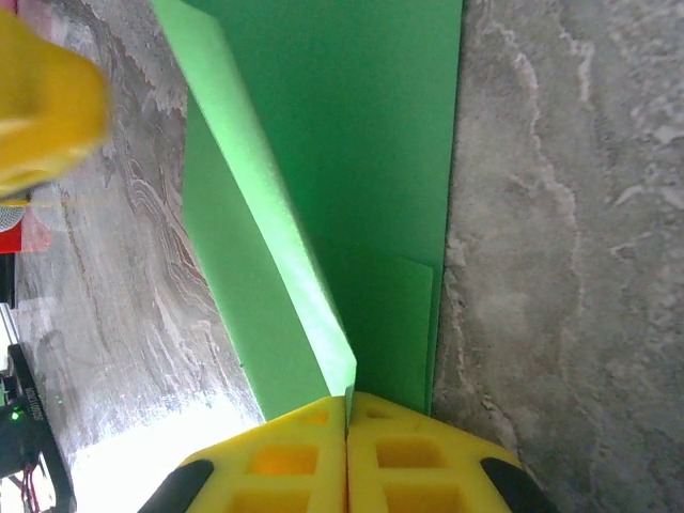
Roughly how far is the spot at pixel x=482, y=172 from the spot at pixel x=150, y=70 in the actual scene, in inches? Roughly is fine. That's roughly 6 inches.
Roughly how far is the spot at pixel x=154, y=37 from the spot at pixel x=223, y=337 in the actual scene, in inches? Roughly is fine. That's roughly 5 inches.
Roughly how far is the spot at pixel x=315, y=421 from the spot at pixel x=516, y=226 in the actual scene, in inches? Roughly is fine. That's roughly 2 inches.
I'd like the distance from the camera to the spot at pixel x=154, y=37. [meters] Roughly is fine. 0.16 meters, roughly.
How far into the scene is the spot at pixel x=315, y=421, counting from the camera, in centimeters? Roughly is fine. The camera is 8 centimeters from the spot at pixel x=315, y=421.
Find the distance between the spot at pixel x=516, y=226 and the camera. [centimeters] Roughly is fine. That's 7 centimeters.
